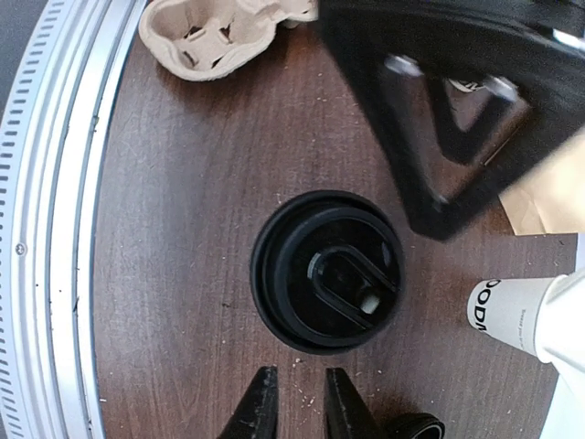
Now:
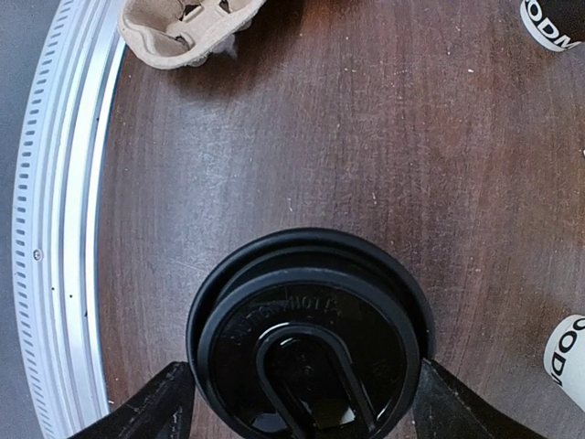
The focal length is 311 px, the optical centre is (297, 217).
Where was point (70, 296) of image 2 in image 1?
[59, 291]
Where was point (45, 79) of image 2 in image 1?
[34, 69]
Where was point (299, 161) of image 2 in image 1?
[285, 166]
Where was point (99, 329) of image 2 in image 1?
[93, 323]
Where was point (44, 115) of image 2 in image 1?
[31, 106]
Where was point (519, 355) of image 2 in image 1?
[449, 311]
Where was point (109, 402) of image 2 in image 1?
[100, 402]
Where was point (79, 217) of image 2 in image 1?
[75, 209]
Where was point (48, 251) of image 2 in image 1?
[34, 245]
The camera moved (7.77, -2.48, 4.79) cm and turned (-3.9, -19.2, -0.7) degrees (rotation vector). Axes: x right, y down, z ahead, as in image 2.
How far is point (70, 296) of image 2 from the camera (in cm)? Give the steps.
In image 1: (59, 291)
Lens distortion: too large to triangulate
Depth by eye ~ 22.2 cm
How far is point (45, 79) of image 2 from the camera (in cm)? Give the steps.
In image 1: (34, 69)
Lens distortion: too large to triangulate
Depth by eye ~ 22.3 cm
